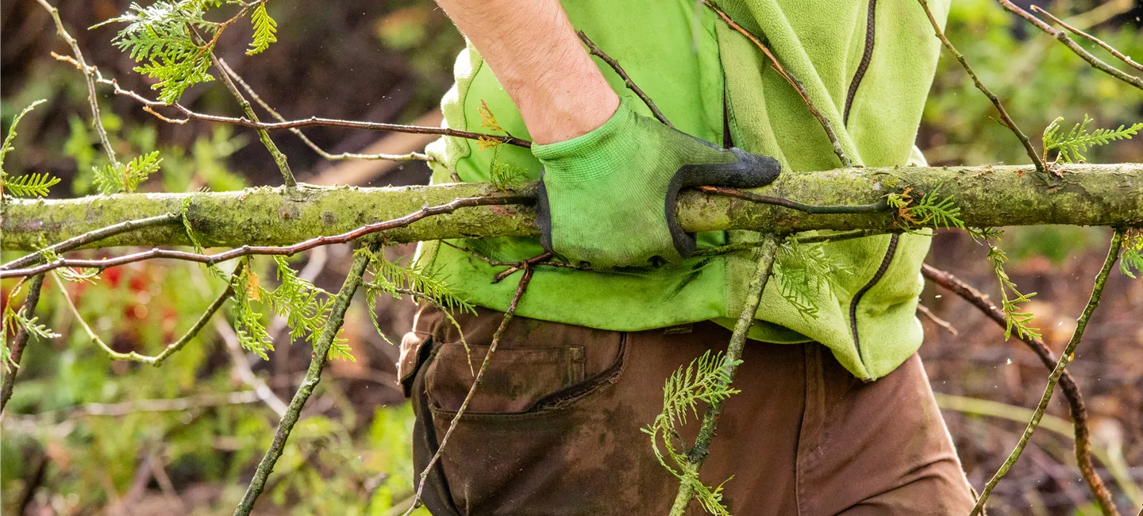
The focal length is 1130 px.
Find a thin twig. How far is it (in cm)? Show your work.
Pixel: (288, 124)
Edge pixels: (55, 55), (529, 148)
Span in the image = √((529 - 55)² + (148 - 55)²) = 483 px
Physical span ≈ 37.9 cm
Distance = focal length · physical span / span in the image = 1130 · 37.9 / 483 = 88.7 cm
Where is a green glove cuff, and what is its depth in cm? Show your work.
Pixel: (590, 149)
Edge pixels: (544, 173), (636, 122)
Span in the image = √((636 - 544)² + (173 - 122)²) = 105 px
Physical span ≈ 7.0 cm
Distance = focal length · physical span / span in the image = 1130 · 7.0 / 105 = 75.3 cm
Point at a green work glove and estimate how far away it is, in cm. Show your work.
Pixel: (630, 190)
Edge pixels: (536, 217), (771, 158)
Span in the image = √((771 - 536)² + (217 - 158)²) = 242 px
Physical span ≈ 16.5 cm
Distance = focal length · physical span / span in the image = 1130 · 16.5 / 242 = 77.0 cm
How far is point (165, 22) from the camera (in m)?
0.82
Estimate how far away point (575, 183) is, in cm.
77.0
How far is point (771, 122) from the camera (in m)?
0.85
